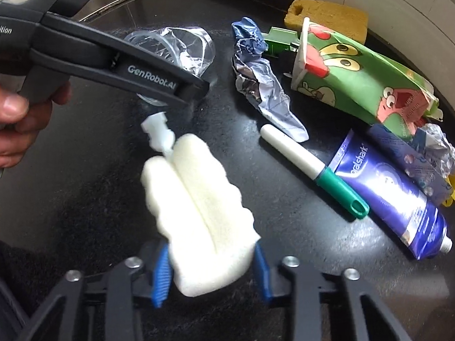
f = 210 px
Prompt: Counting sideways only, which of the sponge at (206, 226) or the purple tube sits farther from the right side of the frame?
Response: The sponge.

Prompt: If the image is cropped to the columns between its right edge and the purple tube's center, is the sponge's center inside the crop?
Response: No.

